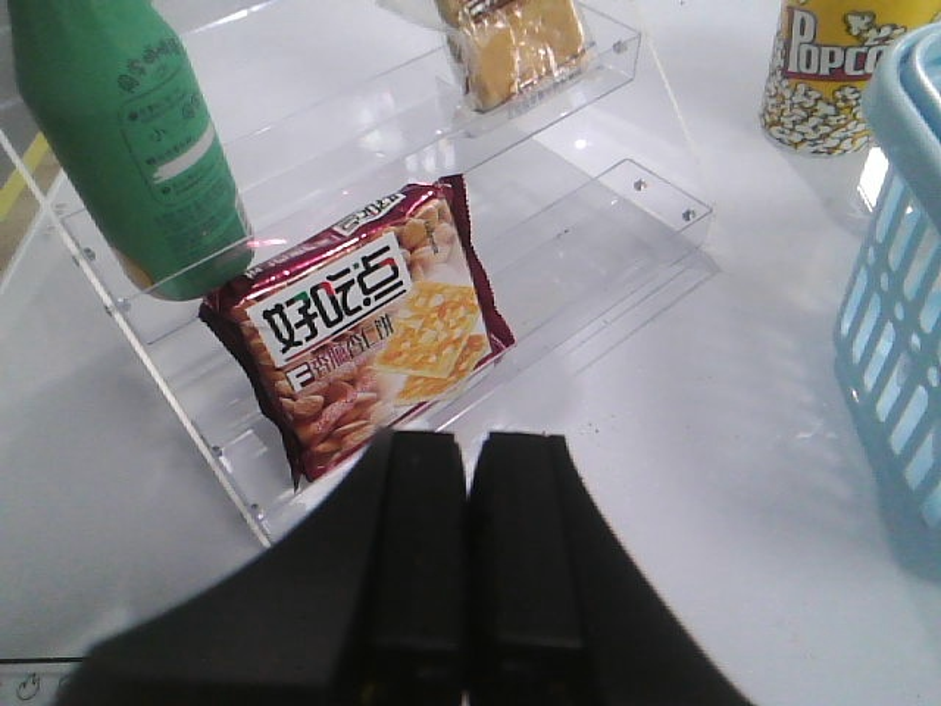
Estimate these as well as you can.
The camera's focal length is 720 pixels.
The dark snack bag at <363, 324> is approximately 13 cm in width.
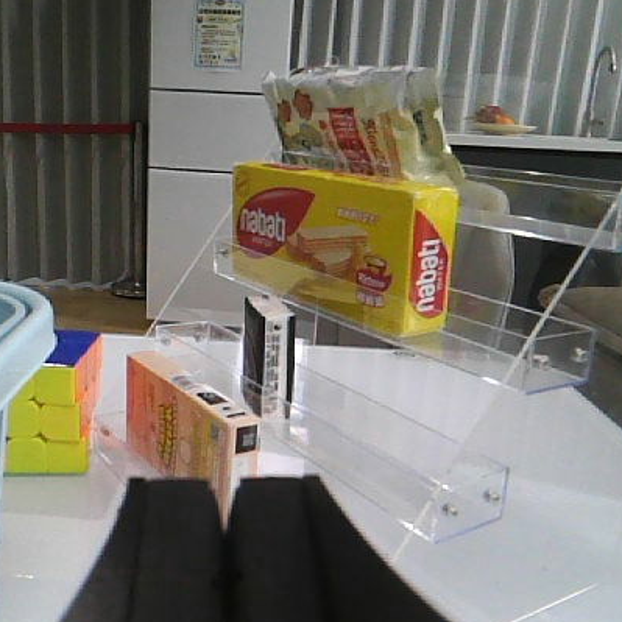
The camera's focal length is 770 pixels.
The orange box at <359, 247> is approximately 9 cm in width.
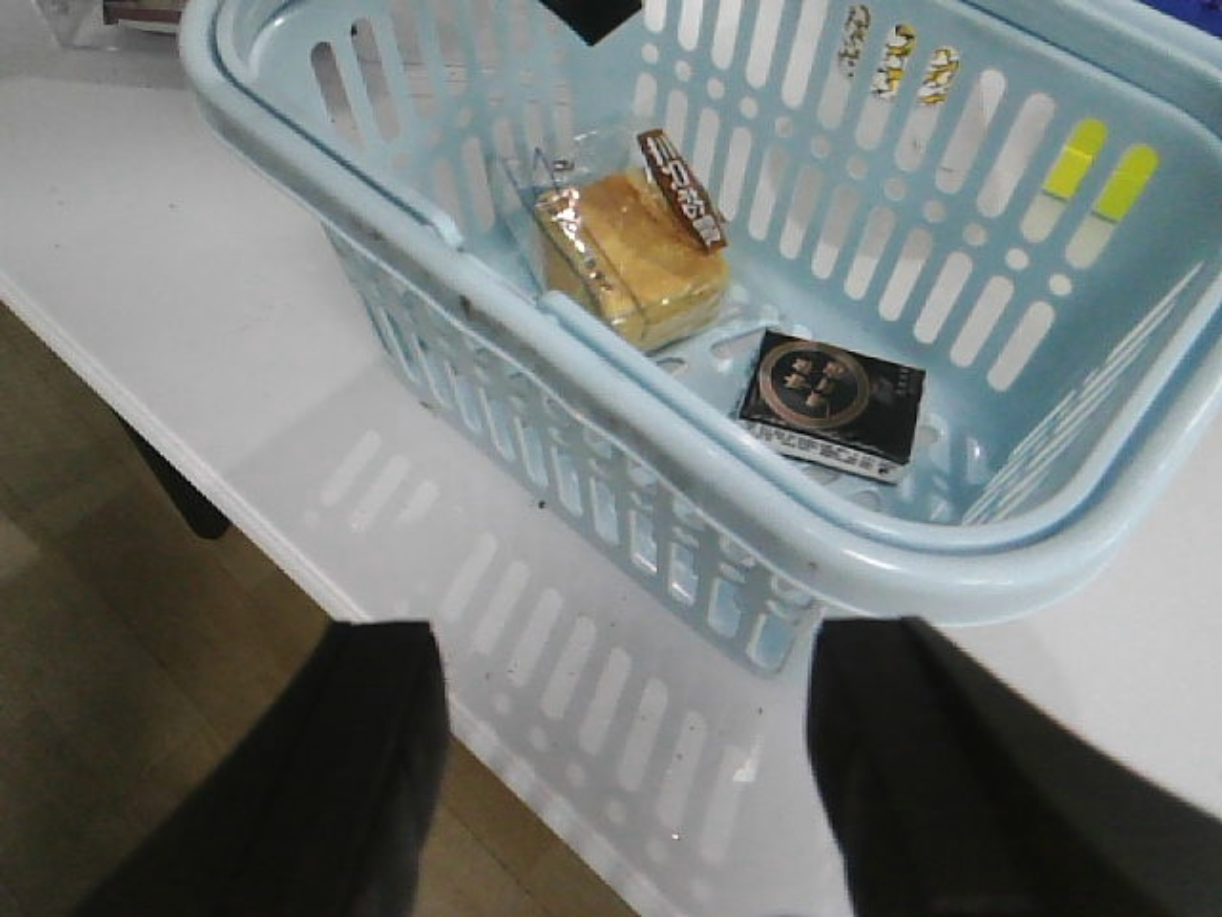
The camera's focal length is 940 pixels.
The dark tissue pack is approximately 7 cm in width.
